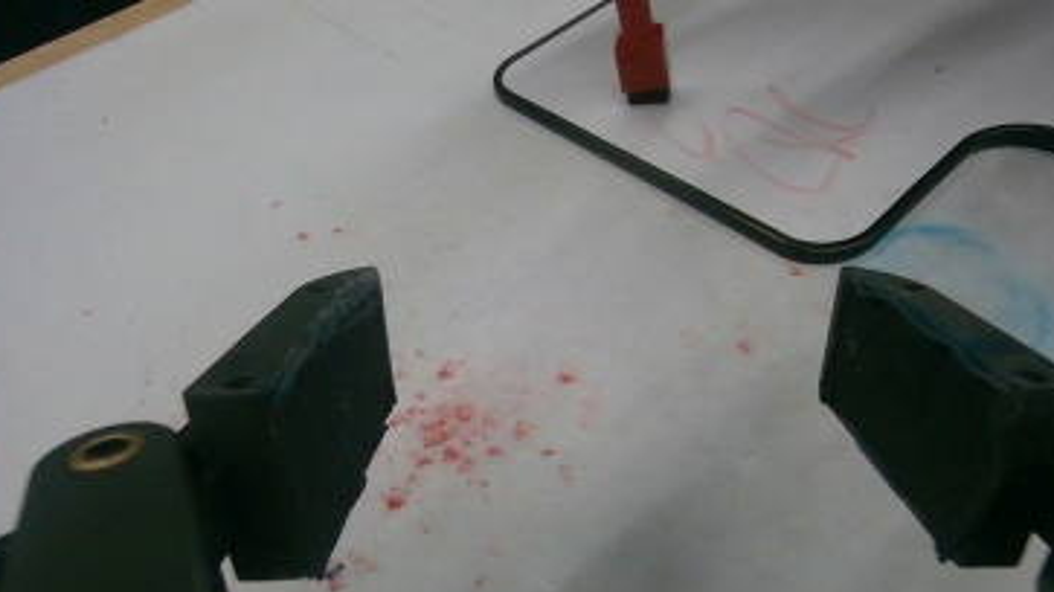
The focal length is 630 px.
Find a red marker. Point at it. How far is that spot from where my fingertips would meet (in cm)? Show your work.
Where the fingertips would meet: at (603, 321), depth ~ 10.8 cm
Red marker: at (640, 53), depth ~ 20.7 cm
Forward = object depth - fingertip depth = 20.7 - 10.8 = 9.9 cm
Right of the fingertips ~ 1.7 cm
Down from the fingertips ~ -9.3 cm
Total distance = sqrt(forward**2 + right**2 + down**2) = sqrt(9.9**2 + 1.7**2 + (-9.3)**2) = 13.7 cm
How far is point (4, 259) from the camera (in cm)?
22.6
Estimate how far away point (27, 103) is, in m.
0.298
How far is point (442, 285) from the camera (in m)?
0.187
